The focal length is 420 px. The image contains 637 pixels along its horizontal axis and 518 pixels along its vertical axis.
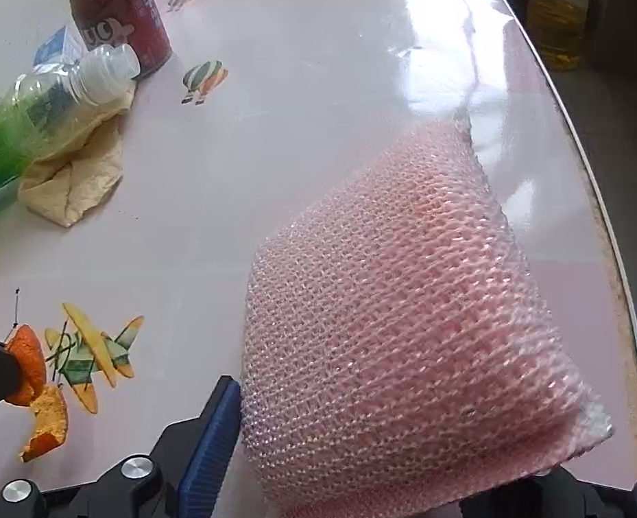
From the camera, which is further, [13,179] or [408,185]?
[13,179]

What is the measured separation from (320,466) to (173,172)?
181 millimetres

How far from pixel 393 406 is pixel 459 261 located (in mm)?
31

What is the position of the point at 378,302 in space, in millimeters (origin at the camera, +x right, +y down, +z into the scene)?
(13, 9, 90)

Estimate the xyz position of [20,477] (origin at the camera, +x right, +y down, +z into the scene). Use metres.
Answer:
(-0.147, 0.102, 0.142)

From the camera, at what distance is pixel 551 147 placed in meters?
0.16

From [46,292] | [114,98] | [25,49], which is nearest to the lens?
[46,292]

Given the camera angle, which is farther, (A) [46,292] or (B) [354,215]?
(A) [46,292]

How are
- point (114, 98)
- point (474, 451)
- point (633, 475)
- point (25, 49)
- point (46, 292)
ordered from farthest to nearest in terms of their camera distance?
point (25, 49), point (114, 98), point (46, 292), point (633, 475), point (474, 451)

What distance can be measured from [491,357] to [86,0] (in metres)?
0.33

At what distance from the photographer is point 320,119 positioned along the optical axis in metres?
0.21

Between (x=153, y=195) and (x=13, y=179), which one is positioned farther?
(x=13, y=179)

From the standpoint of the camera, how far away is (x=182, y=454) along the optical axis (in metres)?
0.08

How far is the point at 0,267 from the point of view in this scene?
0.23 m

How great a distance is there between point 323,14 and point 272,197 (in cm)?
18.3

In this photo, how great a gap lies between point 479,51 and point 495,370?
215mm

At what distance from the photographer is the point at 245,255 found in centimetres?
17.3

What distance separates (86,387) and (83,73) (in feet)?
0.65

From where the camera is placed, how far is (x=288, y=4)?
302 millimetres

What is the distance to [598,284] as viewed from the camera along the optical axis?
127 millimetres

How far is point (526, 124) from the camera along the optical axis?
174 mm

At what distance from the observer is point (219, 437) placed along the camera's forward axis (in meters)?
0.09

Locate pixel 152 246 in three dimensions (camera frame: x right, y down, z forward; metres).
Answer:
(-0.081, -0.007, 0.191)
